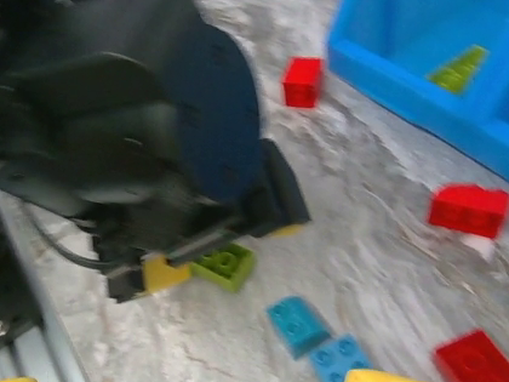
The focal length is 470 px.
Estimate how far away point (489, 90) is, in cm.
32.4
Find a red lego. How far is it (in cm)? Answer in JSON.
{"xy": [470, 209], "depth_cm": 32.6}
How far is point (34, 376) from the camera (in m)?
0.375
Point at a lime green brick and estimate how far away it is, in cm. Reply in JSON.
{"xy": [226, 267], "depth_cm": 36.1}
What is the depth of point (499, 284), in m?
0.320
